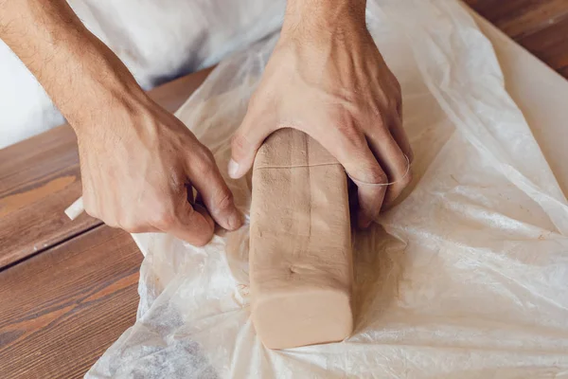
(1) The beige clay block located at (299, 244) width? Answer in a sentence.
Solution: A grasp on the beige clay block located at (299, 244) requires a jaw opening of about 7.5cm.
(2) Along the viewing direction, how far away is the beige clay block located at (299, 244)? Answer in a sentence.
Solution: The depth at the beige clay block located at (299, 244) is 60.2cm.
